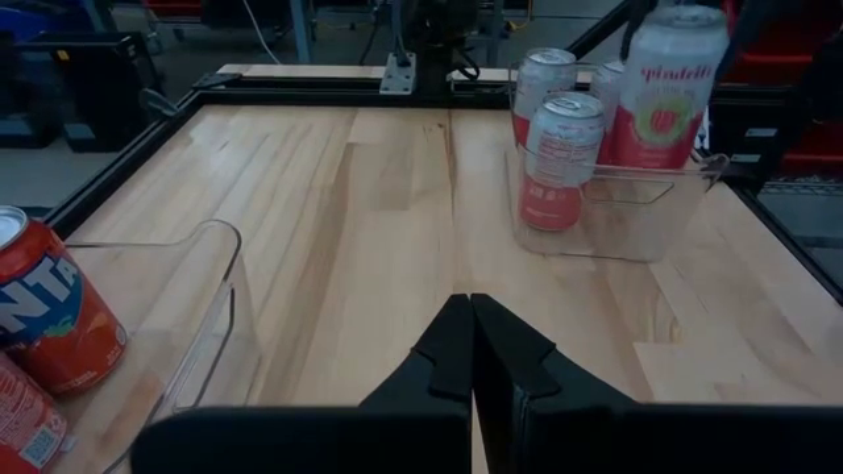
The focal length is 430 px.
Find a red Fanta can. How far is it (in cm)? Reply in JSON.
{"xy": [33, 423], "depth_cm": 24.1}
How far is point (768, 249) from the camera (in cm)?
42.4
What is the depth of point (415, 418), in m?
0.03
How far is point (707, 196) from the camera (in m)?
0.49
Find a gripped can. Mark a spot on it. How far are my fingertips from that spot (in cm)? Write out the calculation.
Where the fingertips would meet: at (463, 315), depth ≈ 11.0 cm
Gripped can: at (680, 40), depth ≈ 30.7 cm
Forward = object depth - fingertip depth = 30.7 - 11.0 = 19.7 cm
Right of the fingertips ≈ 17.6 cm
Down from the fingertips ≈ -16.5 cm
Distance = sqrt(forward^2 + right^2 + down^2) = sqrt(19.7^2 + 17.6^2 + (-16.5)^2) = 31.1 cm
